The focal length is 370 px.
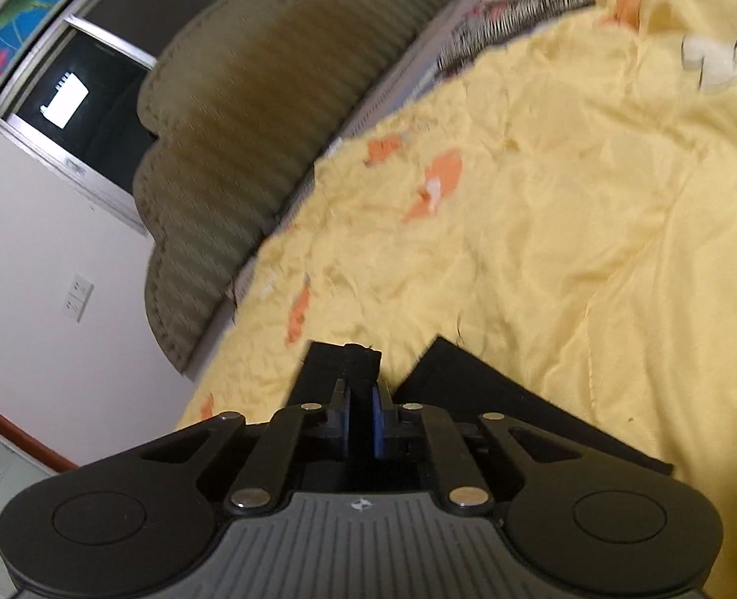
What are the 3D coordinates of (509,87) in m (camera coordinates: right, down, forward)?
(0.143, -0.213, 0.314)

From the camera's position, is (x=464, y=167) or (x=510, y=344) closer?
(x=510, y=344)

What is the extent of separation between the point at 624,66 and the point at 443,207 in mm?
189

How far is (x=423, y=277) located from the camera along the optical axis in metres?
0.24

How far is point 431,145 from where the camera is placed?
39.9 centimetres

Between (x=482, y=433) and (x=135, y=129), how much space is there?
63.62 inches

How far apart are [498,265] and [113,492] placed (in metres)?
0.19

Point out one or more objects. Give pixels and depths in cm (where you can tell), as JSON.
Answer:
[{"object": "wall socket", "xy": [80, 294], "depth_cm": 114.3}, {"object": "pants", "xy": [363, 361]}, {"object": "window", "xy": [82, 93]}]

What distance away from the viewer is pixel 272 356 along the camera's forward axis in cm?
42.9

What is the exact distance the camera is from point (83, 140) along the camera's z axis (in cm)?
108.6

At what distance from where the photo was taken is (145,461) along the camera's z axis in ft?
0.20

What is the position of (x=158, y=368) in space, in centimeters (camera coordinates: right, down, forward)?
(-83.7, 27.4, 130.7)

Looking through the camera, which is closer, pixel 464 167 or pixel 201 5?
pixel 464 167

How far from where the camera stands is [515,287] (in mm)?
172

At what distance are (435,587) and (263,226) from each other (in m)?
1.39

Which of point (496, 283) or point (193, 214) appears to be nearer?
point (496, 283)

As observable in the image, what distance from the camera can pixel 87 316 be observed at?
116.4 centimetres

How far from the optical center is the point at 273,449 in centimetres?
7.2
